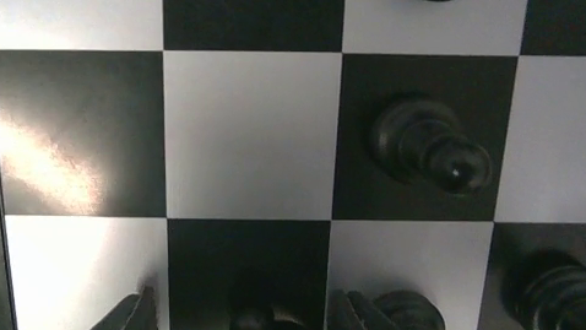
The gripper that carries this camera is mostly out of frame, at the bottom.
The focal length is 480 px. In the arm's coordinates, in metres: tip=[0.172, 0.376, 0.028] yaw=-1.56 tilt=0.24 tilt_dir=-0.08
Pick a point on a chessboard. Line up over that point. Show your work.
Chessboard: pixel (120, 66)
Where the gripper would land: (243, 318)
Error right in the image ≈ -0.021 m
Error up in the image ≈ 0.049 m
Image right, in the arm's axes = (cos(yaw), sin(yaw)) = (cos(-1.56), sin(-1.56)) = (0.011, -1.000)
Image up, in the arm's axes = (-sin(yaw), cos(yaw)) = (1.000, 0.011)
Move = error right × image right + error up × image up = -0.021 × (0.011, -1.000) + 0.049 × (1.000, 0.011) = (0.049, 0.022) m
New position = tip + move = (0.172, 0.376) + (0.049, 0.022) = (0.221, 0.398) m
Distance to move = √(0.049² + 0.022²) = 0.054 m
Lined up before moving (within 0.02 m)? 0.054 ≥ 0.02, so no
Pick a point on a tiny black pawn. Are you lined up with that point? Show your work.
Tiny black pawn: pixel (565, 303)
Where the gripper would land: (243, 318)
Error right in the image ≈ 0.060 m
Error up in the image ≈ 0.005 m
Image right, in the arm's axes = (cos(yaw), sin(yaw)) = (cos(-1.56), sin(-1.56)) = (0.011, -1.000)
Image up, in the arm's axes = (-sin(yaw), cos(yaw)) = (1.000, 0.011)
Move = error right × image right + error up × image up = 0.060 × (0.011, -1.000) + 0.005 × (1.000, 0.011) = (0.006, -0.060) m
New position = tip + move = (0.172, 0.376) + (0.006, -0.060) = (0.178, 0.316) m
Distance to move = √(0.006² + (-0.060)²) = 0.060 m
Lined up (within 0.02 m)? 0.060 ≥ 0.02, so no
